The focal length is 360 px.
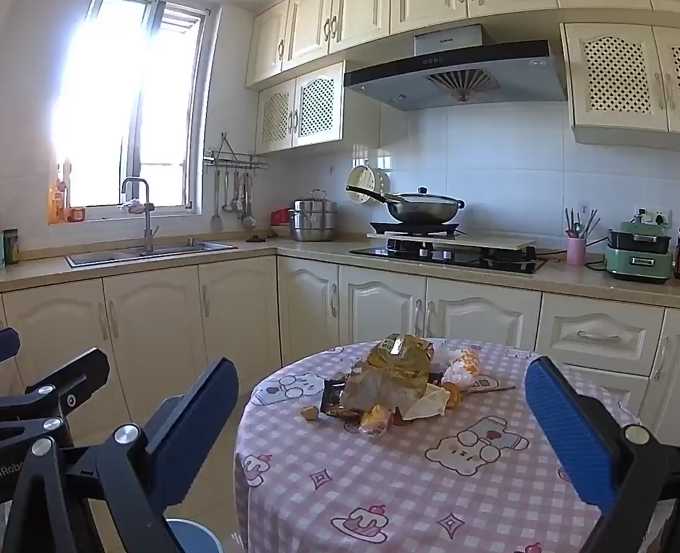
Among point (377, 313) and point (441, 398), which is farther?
point (377, 313)

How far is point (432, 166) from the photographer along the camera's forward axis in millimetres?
1730

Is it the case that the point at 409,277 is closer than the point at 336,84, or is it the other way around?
the point at 409,277

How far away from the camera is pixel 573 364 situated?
0.90 metres

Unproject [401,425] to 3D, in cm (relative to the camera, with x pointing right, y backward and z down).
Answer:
(7.7, -43.5, 19.8)

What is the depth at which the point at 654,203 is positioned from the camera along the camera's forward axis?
3.371ft

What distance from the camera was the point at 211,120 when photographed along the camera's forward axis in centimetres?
192.5

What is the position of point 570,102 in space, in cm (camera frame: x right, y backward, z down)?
(82.3, -97.2, -62.8)

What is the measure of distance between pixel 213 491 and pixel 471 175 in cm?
178.0

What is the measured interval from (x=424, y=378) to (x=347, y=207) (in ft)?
5.84

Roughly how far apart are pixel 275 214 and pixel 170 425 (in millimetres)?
2248

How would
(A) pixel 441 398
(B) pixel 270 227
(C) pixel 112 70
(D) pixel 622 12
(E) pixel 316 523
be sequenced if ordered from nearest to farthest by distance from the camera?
(E) pixel 316 523 < (A) pixel 441 398 < (D) pixel 622 12 < (C) pixel 112 70 < (B) pixel 270 227

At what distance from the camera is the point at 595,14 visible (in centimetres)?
76.2

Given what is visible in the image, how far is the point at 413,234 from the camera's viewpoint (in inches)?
56.57

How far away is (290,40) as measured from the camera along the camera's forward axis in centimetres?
172.3

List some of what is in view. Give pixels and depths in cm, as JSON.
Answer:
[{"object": "table", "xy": [439, 489], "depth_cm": 31.0}]

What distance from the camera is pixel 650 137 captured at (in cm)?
86.5

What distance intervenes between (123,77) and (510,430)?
2.31 meters
